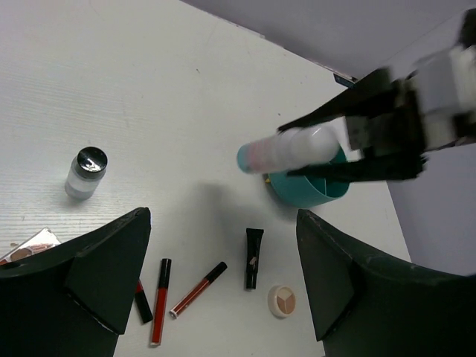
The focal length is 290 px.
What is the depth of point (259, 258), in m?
0.49
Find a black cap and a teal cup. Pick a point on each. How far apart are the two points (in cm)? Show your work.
Black cap: at (220, 268), depth ~ 43.3 cm
Teal cup: at (300, 191), depth ~ 50.5 cm
Gap in the image plane ~ 17.5 cm
Depth gap = 50.5 - 43.3 = 7.2 cm
Distance = sqrt(gap in the image plane**2 + depth gap**2) = sqrt(17.5**2 + 7.2**2) = 18.9 cm
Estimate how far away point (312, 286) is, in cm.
11.9
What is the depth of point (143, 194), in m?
0.42
